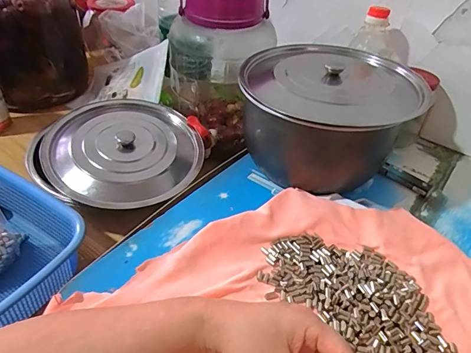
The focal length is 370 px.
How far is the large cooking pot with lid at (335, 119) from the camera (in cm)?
52.0
